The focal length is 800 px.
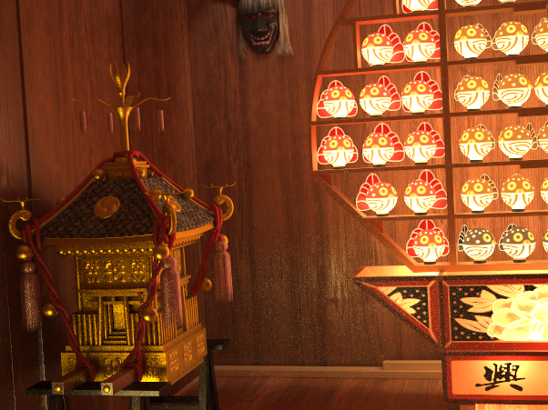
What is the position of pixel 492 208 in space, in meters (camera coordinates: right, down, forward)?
(1.10, 0.02, 4.00)

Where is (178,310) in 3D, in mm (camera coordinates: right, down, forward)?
(-300, 334, 2572)

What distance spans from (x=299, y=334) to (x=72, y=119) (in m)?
1.80

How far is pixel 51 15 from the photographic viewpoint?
3025 mm

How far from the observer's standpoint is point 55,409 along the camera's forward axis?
2.63 meters

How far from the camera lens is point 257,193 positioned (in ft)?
14.2

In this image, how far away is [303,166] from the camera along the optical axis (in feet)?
13.9

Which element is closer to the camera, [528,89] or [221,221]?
[221,221]

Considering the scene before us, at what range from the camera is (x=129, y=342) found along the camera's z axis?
107 inches

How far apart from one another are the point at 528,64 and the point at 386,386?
169cm

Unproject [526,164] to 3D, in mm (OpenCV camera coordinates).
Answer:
(1068, -173, 3348)

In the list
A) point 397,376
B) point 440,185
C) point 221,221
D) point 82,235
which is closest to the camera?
point 82,235

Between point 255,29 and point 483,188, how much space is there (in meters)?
1.52

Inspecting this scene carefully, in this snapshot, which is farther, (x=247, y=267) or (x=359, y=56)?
(x=247, y=267)

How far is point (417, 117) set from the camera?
3.46 meters

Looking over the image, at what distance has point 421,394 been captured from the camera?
379cm

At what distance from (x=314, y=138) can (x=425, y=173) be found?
1.72 feet

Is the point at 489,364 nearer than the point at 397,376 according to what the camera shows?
Yes

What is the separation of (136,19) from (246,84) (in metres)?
0.78

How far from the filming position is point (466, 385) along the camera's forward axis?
3.35 m

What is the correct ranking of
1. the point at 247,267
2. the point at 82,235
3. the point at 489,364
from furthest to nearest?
the point at 247,267 → the point at 489,364 → the point at 82,235

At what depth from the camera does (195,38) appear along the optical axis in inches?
172

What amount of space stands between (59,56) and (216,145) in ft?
4.63
